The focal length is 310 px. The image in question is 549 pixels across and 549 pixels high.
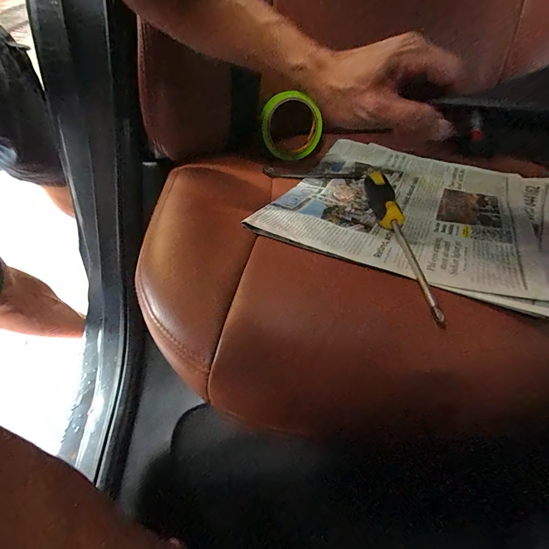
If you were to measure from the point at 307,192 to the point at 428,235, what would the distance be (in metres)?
0.163

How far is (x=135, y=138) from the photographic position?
0.431 meters

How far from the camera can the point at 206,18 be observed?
0.294 m

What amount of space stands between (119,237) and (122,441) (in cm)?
27.3

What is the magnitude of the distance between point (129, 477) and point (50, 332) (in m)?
0.342

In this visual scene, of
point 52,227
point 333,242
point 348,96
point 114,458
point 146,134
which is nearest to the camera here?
point 348,96

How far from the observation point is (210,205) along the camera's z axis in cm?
36.3

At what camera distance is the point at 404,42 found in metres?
0.245

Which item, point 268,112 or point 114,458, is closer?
point 114,458

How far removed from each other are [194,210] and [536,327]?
329 mm

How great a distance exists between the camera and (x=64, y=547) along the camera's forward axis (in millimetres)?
258

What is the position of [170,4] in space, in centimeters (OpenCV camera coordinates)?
(-9.7, -25.1, 29.2)

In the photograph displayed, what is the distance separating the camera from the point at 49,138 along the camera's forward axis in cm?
51.3

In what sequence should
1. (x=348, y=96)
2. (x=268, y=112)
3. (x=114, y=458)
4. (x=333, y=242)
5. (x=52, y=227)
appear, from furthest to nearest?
(x=52, y=227), (x=268, y=112), (x=114, y=458), (x=333, y=242), (x=348, y=96)

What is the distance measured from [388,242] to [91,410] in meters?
0.462

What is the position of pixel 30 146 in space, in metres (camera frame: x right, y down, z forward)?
(-0.391, -0.205, 0.504)

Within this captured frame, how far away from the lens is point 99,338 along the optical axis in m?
0.494

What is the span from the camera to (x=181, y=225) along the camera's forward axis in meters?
0.346

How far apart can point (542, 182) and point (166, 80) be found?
524 mm

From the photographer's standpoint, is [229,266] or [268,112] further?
[268,112]

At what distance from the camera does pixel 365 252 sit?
302 mm

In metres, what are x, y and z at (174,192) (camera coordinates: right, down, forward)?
(-0.122, -0.100, 0.382)

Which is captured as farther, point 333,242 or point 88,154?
point 88,154
